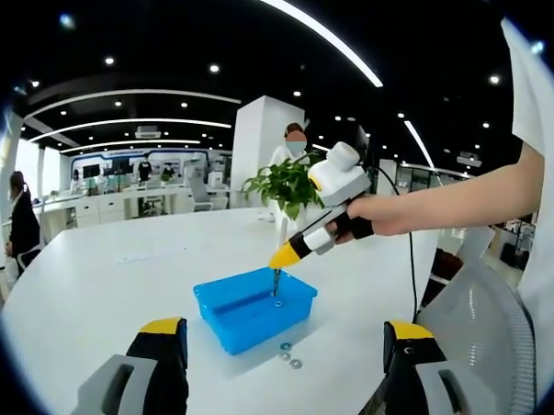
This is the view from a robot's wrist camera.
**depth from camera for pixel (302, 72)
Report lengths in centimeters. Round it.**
232 centimeters

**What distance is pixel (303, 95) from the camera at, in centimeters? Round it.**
298 centimeters

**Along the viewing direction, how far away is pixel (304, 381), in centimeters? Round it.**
16 centimeters

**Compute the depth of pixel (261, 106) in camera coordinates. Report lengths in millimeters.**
2805 millimeters

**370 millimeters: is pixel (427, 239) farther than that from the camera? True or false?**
True

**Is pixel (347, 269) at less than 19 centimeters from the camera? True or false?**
False

